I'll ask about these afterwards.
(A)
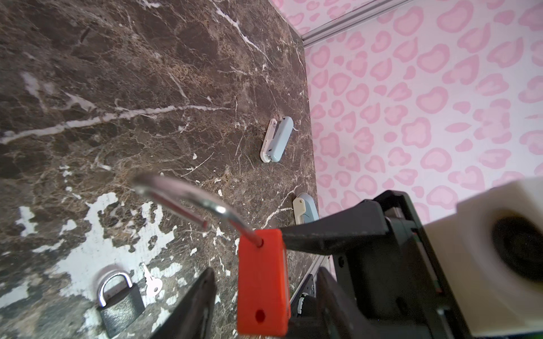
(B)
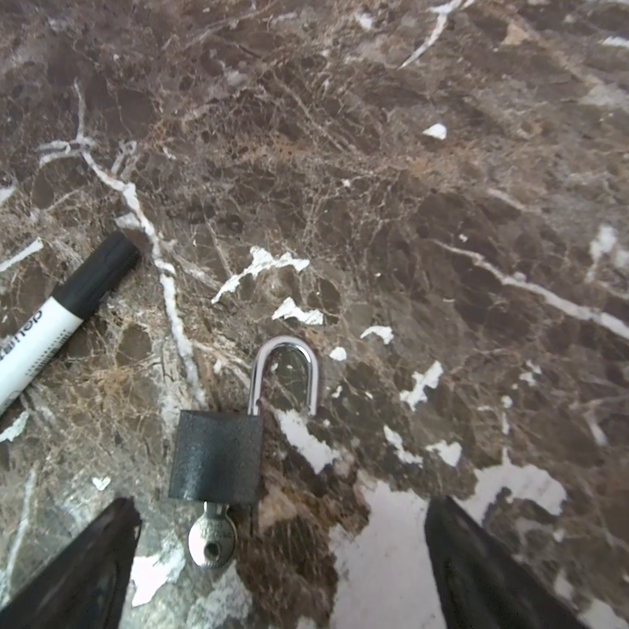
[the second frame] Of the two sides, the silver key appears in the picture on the left.
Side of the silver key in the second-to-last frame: left.
